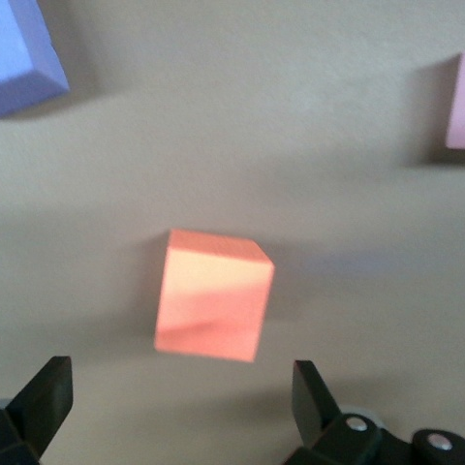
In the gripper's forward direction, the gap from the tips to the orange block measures 4.7 cm.
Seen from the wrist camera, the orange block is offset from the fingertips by 1.5 cm to the right.
